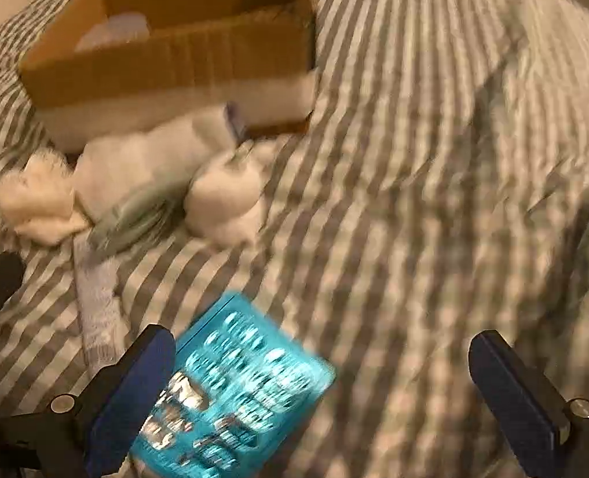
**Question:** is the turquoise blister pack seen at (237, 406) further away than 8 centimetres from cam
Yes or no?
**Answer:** yes

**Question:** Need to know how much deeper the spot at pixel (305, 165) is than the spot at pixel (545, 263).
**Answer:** 6.5 centimetres

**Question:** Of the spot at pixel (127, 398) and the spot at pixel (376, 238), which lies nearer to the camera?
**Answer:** the spot at pixel (127, 398)

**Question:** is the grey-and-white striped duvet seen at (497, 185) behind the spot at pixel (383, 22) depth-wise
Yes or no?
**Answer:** no

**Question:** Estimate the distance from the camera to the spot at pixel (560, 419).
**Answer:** 5.4 centimetres

